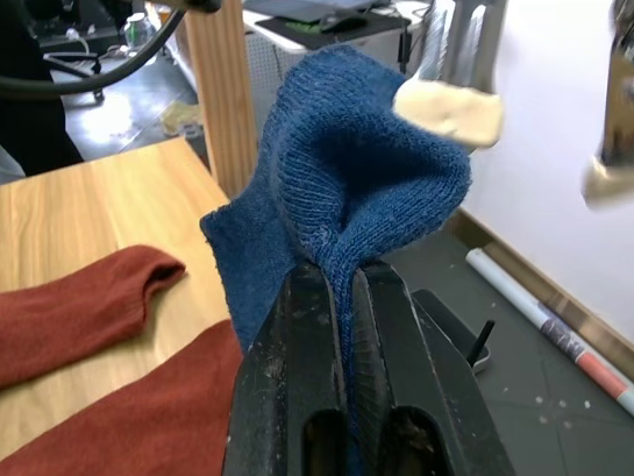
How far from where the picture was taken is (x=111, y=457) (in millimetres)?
234

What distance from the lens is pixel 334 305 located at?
0.251 feet

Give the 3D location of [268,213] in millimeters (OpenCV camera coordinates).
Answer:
(-12, -6, 112)

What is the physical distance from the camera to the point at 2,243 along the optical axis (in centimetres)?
39.0

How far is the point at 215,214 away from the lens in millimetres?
134

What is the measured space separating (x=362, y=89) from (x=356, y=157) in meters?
0.015

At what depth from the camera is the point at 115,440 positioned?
0.241m

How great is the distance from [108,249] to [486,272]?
1003mm

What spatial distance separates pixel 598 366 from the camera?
3.123ft

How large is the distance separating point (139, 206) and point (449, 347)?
40.2cm

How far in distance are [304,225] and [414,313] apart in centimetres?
3.1

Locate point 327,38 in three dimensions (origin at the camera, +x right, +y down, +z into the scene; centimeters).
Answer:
(2.2, -42.0, 94.4)

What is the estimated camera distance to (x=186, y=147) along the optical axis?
20.21 inches

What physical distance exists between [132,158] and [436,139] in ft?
1.541

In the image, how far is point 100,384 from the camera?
0.279m

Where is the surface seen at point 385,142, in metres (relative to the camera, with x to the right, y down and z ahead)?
(0.014, -0.020, 0.093)

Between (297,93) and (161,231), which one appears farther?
(161,231)

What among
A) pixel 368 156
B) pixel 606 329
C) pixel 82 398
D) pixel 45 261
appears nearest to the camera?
pixel 368 156

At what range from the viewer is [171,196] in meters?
0.436

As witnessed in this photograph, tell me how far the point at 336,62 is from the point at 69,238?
370 mm

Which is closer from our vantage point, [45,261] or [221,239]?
[221,239]

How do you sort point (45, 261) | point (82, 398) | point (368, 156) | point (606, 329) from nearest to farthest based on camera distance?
point (368, 156) < point (82, 398) < point (45, 261) < point (606, 329)

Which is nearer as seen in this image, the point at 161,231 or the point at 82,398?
the point at 82,398
